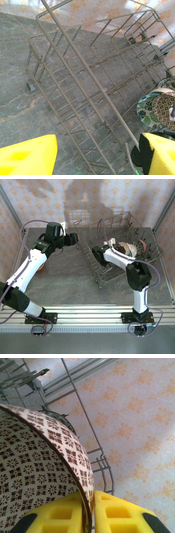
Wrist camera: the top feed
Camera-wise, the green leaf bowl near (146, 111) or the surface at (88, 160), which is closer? Going with the surface at (88, 160).
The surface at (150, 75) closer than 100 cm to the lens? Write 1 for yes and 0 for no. 1
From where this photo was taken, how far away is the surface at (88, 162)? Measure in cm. It's roughly 35.6 cm from the lens.
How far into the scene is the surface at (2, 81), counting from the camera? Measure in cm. Its depth is about 35.8 cm.
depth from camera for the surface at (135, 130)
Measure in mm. About 477 mm.
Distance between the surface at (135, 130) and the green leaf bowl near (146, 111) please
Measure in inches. Somewhere around 3.2 in.
